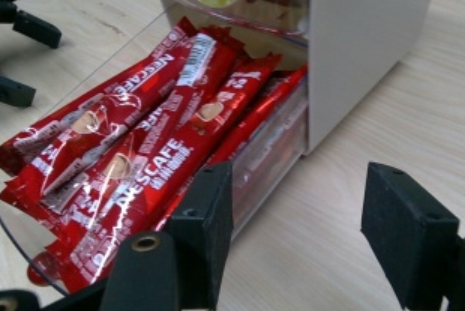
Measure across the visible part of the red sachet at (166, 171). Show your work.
Real size ≈ 15.7 cm
Opposite edges: (66, 287), (268, 55)
Apparent size = sqrt((268 - 66)^2 + (287 - 55)^2) = 308 px
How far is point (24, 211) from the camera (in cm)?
16.9
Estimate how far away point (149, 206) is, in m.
0.141
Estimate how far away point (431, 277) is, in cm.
7.4
